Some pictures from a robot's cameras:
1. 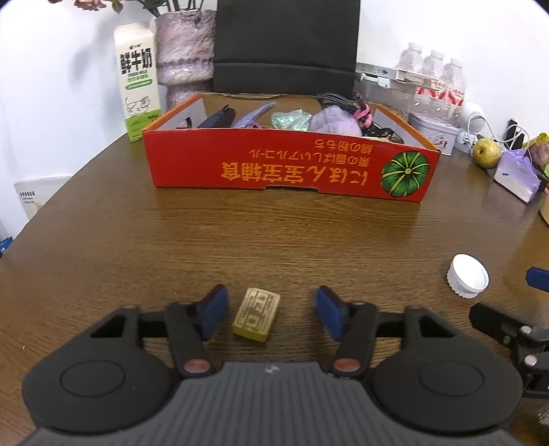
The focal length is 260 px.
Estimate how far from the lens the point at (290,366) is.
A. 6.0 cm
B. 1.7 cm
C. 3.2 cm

A.

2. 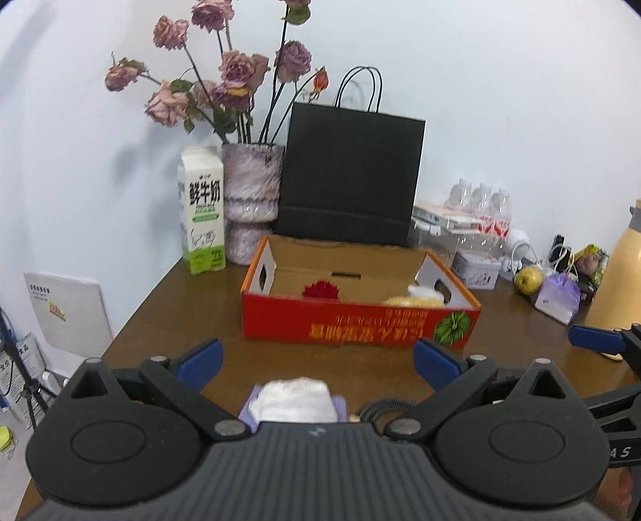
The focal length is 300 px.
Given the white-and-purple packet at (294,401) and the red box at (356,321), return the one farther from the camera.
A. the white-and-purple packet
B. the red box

B.

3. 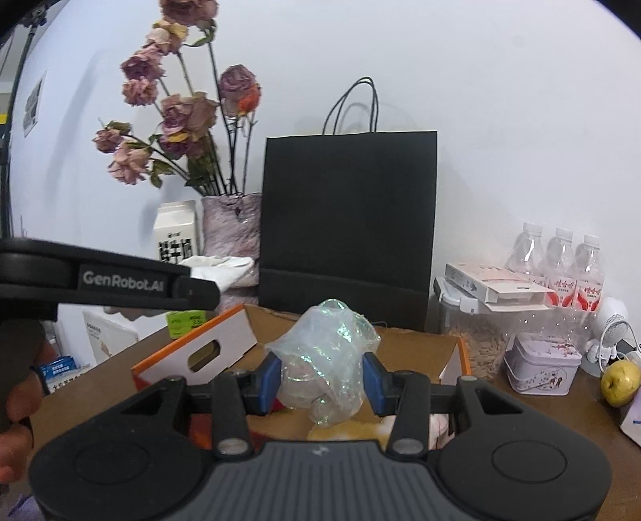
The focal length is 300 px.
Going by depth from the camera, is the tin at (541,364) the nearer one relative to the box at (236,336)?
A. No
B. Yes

B.

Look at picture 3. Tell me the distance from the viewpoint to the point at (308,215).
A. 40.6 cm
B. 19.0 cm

A.

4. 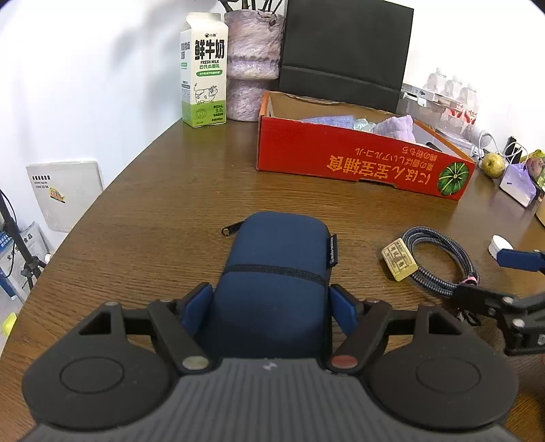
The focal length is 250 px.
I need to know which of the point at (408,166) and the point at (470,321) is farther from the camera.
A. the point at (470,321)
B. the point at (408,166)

B.

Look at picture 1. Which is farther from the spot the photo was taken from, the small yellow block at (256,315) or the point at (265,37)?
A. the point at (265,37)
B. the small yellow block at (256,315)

A.

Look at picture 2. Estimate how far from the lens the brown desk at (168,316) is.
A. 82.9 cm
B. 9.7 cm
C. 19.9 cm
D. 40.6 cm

D.

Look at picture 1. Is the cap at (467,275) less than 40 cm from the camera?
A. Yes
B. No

A.

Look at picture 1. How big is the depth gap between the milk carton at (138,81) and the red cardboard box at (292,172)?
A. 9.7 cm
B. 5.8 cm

A.

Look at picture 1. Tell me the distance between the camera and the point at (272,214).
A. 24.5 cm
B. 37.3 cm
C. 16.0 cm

A.

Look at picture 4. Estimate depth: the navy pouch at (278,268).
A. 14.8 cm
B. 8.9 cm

A.

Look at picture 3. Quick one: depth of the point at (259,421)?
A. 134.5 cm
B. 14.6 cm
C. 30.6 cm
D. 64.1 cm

C.

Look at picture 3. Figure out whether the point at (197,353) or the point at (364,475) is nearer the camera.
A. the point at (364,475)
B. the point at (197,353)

A.

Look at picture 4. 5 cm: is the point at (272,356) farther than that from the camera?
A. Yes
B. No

A.

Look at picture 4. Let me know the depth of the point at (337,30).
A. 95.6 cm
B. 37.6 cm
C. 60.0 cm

B.

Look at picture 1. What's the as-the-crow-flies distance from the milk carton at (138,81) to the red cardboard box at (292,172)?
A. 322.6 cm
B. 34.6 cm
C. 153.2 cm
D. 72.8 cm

B.

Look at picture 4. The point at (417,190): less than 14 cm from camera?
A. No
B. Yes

A.

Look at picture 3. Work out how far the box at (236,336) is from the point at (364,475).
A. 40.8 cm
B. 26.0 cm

A.

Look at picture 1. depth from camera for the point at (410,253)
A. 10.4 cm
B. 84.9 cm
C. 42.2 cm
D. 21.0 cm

D.

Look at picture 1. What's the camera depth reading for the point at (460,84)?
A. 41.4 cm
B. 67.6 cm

A.

